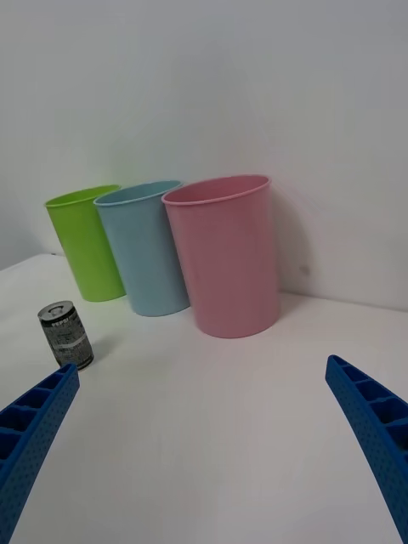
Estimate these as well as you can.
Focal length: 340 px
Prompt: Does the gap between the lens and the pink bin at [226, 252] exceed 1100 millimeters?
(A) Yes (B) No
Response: B

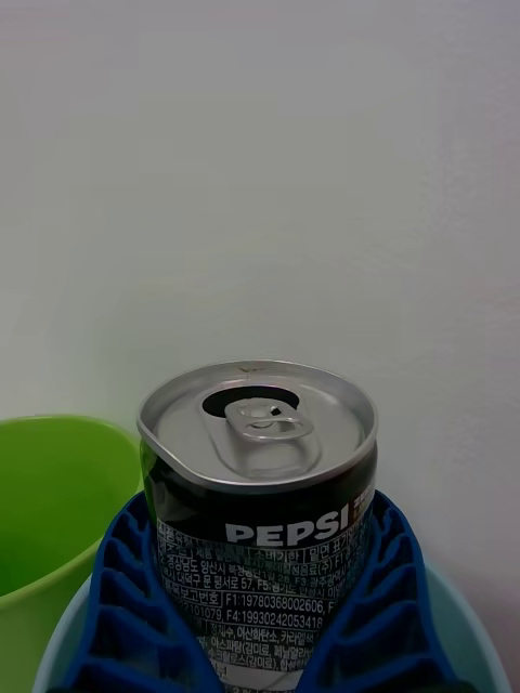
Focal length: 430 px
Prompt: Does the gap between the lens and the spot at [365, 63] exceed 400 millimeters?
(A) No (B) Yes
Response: A

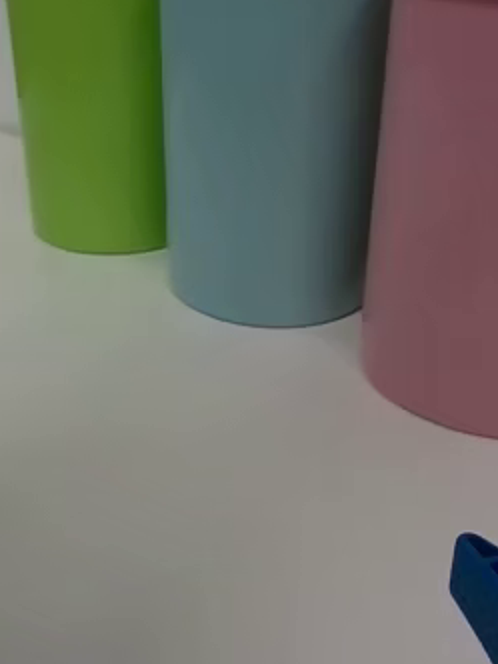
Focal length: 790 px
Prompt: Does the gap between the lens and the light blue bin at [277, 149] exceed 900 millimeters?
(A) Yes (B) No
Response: B

